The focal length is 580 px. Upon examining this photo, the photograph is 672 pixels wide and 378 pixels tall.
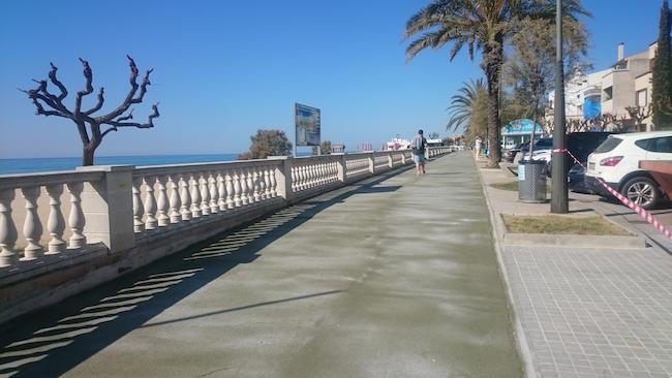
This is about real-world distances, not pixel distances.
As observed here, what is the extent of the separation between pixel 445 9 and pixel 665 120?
3001 centimetres

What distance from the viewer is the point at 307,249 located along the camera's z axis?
8.28 meters

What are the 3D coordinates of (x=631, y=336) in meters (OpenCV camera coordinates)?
(2.37, 1.18, 4.62)

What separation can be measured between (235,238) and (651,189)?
902 centimetres

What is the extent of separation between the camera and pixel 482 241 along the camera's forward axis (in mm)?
8891

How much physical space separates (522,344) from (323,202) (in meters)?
9.90

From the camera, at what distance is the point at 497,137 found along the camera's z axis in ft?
88.1

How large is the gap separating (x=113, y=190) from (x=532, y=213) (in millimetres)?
7710

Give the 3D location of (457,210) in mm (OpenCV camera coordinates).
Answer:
(2637, 460, 12500)

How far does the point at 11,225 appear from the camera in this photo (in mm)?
5277

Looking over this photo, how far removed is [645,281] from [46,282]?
627 cm

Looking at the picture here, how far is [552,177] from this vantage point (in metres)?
10.9

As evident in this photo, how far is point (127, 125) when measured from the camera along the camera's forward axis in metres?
33.0

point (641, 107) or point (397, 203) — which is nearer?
point (397, 203)

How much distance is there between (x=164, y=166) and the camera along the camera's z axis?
320 inches

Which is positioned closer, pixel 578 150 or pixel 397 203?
pixel 397 203

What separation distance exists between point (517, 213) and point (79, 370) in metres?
8.75

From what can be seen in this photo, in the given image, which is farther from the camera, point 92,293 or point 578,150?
point 578,150

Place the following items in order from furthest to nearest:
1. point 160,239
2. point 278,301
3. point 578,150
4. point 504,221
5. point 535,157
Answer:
point 535,157
point 578,150
point 504,221
point 160,239
point 278,301

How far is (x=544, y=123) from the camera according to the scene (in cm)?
4119

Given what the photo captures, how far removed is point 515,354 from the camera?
4359mm

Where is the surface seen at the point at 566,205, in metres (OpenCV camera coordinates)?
(4.33, 0.30, 10.83)

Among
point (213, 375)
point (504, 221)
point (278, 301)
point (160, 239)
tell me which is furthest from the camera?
point (504, 221)
